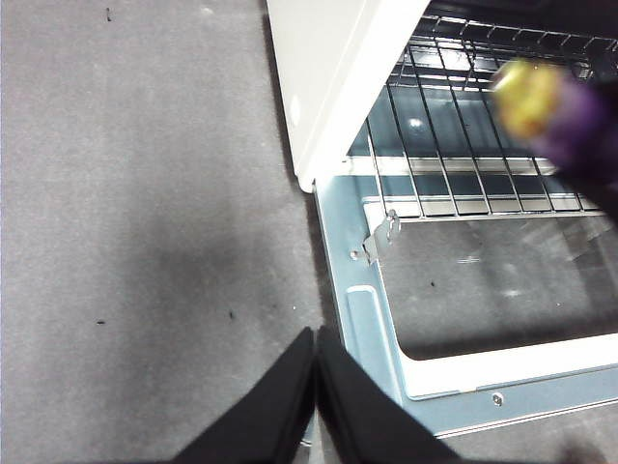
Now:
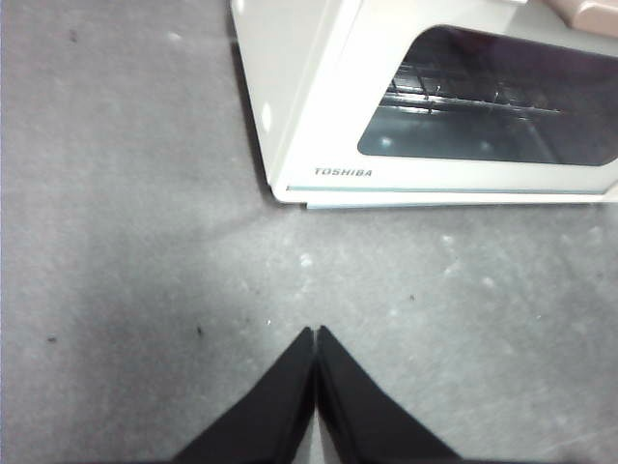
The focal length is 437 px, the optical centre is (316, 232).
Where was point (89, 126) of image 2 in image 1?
[126, 112]
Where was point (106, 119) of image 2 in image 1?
[142, 104]
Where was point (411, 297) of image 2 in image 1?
[432, 283]
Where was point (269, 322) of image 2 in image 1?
[295, 308]
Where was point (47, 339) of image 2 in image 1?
[97, 322]
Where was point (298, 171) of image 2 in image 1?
[325, 165]
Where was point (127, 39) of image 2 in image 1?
[160, 15]
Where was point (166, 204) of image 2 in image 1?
[200, 191]
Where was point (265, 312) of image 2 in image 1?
[290, 298]
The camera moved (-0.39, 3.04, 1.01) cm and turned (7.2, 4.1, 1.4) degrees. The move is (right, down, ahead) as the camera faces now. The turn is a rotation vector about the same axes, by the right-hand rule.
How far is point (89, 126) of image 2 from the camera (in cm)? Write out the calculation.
Match in image 1: (126, 112)
Lens distortion: small
Without the rotation = (126, 112) rotated by (-7.2, -4.1, -1.4) degrees = (91, 171)
Parallax in y = 171 - 126 = 45 px
Pixels from centre = 171 - 232 = -61 px
Depth = (focal length * move down - pixels from centre * move ahead) / parallax = (437 * 3.04 - (-61) * 1.01) / 45 = (1328.48 - (-61.61)) / 45 = 1390.09 / 45 = 30.9 cm
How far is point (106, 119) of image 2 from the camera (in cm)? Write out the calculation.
Match in image 1: (142, 104)
Lens distortion: small
Without the rotation = (142, 104) rotated by (-7.2, -4.1, -1.4) degrees = (108, 163)
Parallax in y = 163 - 119 = 44 px
Pixels from centre = 163 - 232 = -69 px
Depth = (focal length * move down - pixels from centre * move ahead) / parallax = (437 * 3.04 - (-69) * 1.01) / 44 = (1328.48 - (-69.69)) / 44 = 1398.17 / 44 = 31.8 cm
